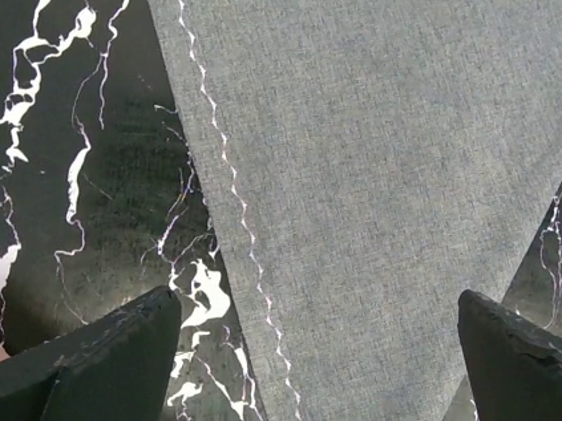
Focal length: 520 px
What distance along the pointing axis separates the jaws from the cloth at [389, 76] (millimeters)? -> roughly 241 millimeters
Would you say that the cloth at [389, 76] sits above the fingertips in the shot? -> yes
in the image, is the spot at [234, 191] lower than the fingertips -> no
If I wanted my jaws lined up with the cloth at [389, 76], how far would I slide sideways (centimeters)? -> right: 4.4 centimeters
